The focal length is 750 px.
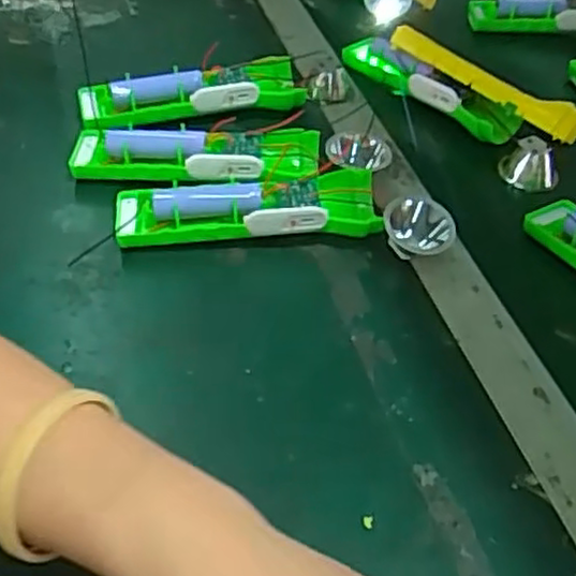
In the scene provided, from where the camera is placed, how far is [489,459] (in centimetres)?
37.6

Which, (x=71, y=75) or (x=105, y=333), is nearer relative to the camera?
(x=105, y=333)

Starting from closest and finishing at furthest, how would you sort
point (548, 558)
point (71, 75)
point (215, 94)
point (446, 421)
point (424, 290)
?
point (548, 558)
point (446, 421)
point (424, 290)
point (215, 94)
point (71, 75)

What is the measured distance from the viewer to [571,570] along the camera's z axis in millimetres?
339

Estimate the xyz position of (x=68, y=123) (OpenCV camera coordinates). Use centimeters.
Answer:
(-16.0, -12.0, 54.7)

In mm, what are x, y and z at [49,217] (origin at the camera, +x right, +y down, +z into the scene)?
(-151, -45, 480)

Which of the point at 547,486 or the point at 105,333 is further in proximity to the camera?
the point at 105,333

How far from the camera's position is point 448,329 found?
17.02 inches

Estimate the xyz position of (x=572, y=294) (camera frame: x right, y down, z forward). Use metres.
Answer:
(0.184, 0.004, 0.482)

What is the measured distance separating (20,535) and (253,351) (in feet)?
0.565

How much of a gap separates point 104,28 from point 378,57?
0.790 ft

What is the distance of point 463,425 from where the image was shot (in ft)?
1.275

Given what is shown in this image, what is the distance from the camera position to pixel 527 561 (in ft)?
1.119

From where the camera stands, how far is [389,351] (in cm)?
42.0

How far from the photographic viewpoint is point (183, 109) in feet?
1.779

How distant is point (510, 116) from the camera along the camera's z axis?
0.572 m

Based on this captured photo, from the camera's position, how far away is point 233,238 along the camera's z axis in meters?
0.460

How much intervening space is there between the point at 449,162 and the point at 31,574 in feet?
1.383

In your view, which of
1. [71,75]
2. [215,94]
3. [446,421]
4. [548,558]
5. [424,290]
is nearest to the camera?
[548,558]

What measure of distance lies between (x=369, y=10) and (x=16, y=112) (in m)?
0.349

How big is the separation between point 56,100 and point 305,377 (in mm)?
313

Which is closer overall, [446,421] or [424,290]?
[446,421]

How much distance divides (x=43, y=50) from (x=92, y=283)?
0.910ft
